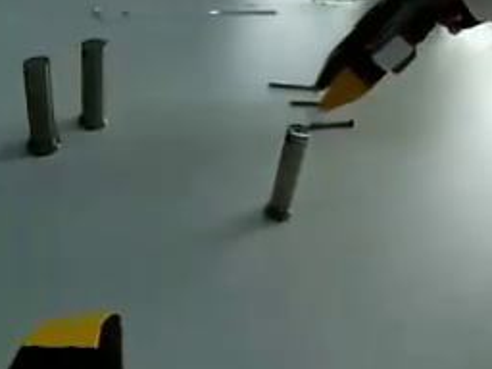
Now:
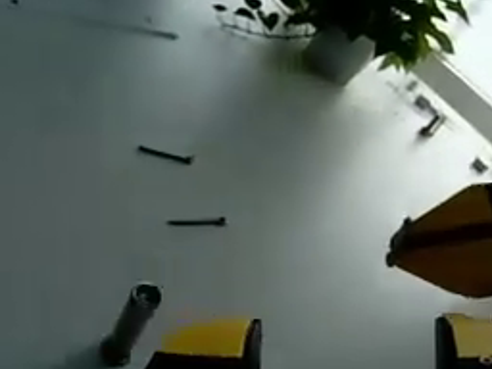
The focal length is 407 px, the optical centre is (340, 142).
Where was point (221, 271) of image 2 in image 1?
[359, 156]
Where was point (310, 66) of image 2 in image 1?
hidden
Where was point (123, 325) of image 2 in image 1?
[282, 171]
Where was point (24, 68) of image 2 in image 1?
[153, 50]
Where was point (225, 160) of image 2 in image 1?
hidden
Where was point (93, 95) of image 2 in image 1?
[218, 57]
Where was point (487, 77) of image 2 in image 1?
out of view
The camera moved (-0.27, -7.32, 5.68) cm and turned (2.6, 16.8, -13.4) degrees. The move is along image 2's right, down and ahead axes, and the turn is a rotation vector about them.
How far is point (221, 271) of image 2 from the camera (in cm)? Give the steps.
Same point in image 1: (359, 156)
Lens distortion: too large to triangulate
Depth by eye ≈ 27.2 cm
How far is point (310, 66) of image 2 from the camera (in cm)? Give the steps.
Same point in image 1: hidden, so can't triangulate
Depth by eye ≈ 87.0 cm
